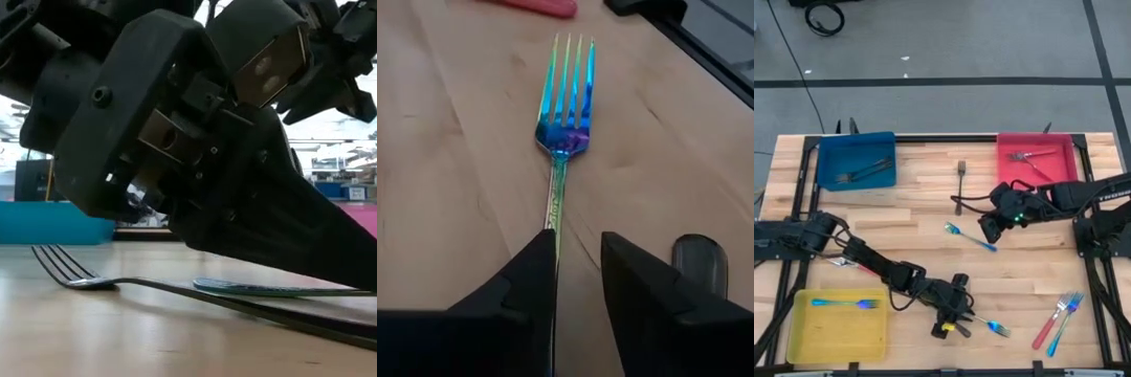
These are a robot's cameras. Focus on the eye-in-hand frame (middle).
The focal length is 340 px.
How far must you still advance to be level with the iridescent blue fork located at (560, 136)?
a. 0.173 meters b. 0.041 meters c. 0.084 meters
b
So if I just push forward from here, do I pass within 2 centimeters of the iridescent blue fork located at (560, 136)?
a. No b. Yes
a
